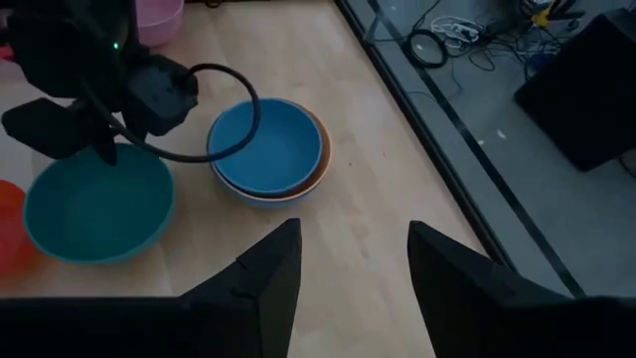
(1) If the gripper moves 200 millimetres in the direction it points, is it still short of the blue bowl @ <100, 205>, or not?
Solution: yes
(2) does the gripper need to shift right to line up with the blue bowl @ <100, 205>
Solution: no
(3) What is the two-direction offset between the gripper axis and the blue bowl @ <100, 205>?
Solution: left 285 millimetres / down 115 millimetres
